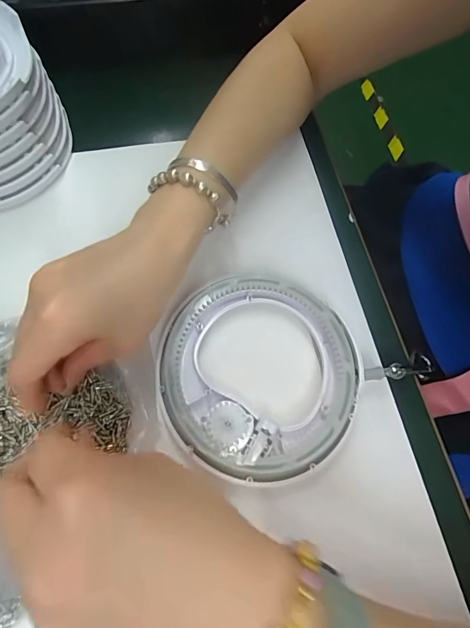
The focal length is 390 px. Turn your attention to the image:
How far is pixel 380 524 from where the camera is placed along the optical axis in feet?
0.863

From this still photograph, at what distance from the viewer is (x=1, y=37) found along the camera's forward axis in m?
0.241

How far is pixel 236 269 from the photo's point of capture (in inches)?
12.68

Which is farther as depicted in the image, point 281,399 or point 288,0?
point 288,0

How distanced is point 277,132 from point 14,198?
212 millimetres

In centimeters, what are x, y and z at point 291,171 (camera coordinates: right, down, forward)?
(4.7, -12.2, 30.9)

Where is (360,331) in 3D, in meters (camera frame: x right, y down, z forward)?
(0.096, 0.009, 0.308)

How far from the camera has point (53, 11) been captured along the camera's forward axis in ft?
0.906

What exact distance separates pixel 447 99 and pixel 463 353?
0.282 metres

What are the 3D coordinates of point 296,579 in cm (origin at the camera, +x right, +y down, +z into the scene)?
(2.1, 9.0, 15.6)

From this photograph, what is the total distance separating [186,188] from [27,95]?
0.137m

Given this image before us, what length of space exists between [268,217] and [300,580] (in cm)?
24.1

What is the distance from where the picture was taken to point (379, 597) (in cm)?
24.3

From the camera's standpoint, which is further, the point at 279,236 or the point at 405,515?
the point at 279,236

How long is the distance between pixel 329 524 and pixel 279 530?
0.100ft

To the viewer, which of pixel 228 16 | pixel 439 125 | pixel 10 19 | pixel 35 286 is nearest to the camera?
pixel 35 286

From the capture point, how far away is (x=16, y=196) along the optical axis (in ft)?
0.943

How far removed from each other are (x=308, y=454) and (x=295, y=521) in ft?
0.145

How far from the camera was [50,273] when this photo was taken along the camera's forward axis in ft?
0.641

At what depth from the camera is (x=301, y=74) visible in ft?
0.846

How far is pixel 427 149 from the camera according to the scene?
0.448 m

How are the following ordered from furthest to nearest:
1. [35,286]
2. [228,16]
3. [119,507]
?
[228,16], [35,286], [119,507]

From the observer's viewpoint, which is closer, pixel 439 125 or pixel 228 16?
pixel 228 16
